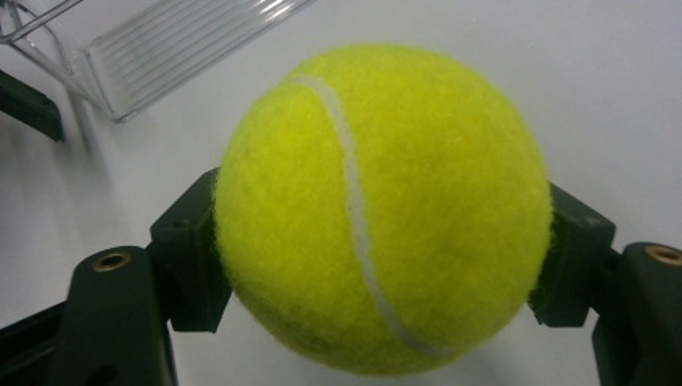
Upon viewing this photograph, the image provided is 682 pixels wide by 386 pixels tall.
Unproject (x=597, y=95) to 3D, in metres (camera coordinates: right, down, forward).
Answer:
(0.130, -0.050, 0.175)

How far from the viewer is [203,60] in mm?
240

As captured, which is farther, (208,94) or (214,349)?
(208,94)

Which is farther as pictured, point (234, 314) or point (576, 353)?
point (234, 314)

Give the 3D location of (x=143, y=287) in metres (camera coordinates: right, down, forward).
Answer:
(-0.036, 0.017, 0.064)

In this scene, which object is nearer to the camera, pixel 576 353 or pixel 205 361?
pixel 576 353

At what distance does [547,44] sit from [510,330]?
15.6cm

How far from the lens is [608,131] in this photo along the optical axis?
6.55 inches

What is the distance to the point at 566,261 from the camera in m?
0.074

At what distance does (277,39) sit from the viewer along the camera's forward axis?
0.236 m

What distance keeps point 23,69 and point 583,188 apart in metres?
0.396

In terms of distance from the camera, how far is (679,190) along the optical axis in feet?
0.491

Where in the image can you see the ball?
(383,209)

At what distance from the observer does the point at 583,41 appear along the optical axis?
0.189 metres

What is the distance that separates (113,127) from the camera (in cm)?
23.4

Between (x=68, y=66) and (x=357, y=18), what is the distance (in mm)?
194

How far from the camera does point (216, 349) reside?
161 millimetres

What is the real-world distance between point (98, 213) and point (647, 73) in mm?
310
